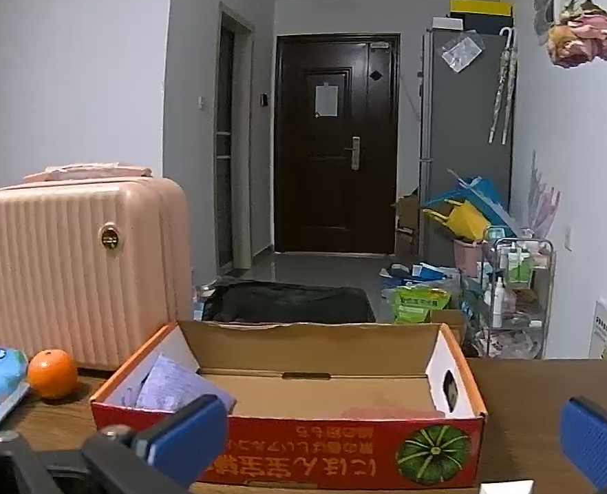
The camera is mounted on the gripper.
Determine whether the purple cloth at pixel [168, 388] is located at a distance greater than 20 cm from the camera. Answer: yes
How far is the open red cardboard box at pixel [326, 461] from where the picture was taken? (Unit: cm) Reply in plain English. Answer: The z-distance from the camera to the open red cardboard box at pixel [326, 461] is 37.2 cm.
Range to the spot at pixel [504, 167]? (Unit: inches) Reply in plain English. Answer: Looking through the camera, the spot at pixel [504, 167] is about 112.0 in away.
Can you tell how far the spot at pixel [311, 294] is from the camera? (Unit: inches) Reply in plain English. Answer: The spot at pixel [311, 294] sits 54.3 in from the camera.
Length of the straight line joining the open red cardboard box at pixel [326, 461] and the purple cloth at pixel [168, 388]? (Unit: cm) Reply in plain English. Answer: distance from the open red cardboard box at pixel [326, 461] to the purple cloth at pixel [168, 388] is roughly 17.2 cm
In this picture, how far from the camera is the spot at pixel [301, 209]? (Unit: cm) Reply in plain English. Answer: The spot at pixel [301, 209] lies at roughly 490.2 cm from the camera.
